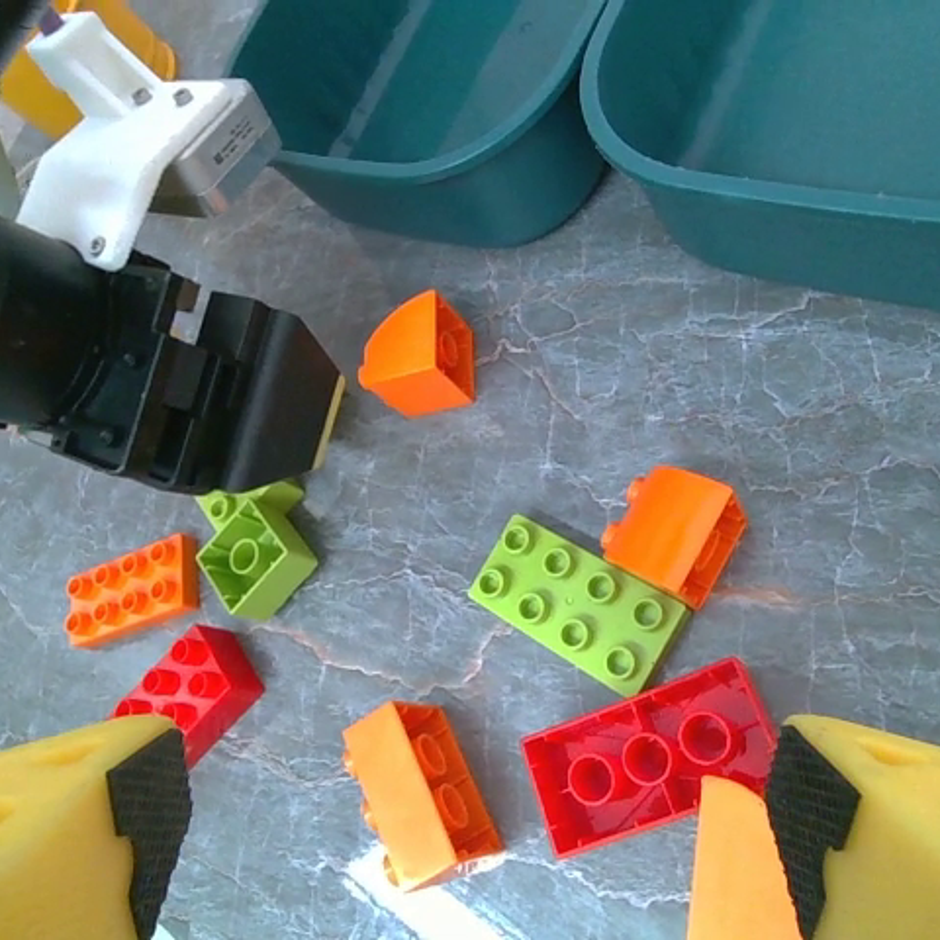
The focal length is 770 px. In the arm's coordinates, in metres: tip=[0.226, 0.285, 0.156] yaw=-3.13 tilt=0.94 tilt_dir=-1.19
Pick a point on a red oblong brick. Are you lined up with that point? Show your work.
Red oblong brick: at (653, 752)
Where the gripper would land, going straight down: (691, 768)
Error right in the picture ≈ -0.011 m
Error up in the picture ≈ 0.004 m
Picture right, in the arm's axes = (cos(yaw), sin(yaw)) = (cos(-3.13), sin(-3.13)) = (-1.000, -0.012)
Picture up, in the arm's axes = (-sin(yaw), cos(yaw)) = (0.012, -1.000)
Move = error right × picture right + error up × picture up = -0.011 × (-1.000, -0.012) + 0.004 × (0.012, -1.000) = (0.011, -0.004) m
Target = tip + move = (0.226, 0.285) + (0.011, -0.004) = (0.237, 0.281) m
Distance to move = √(0.011² + (-0.004)²) = 0.012 m
Lined up (within 0.02 m)? 0.012 < 0.02, so yes
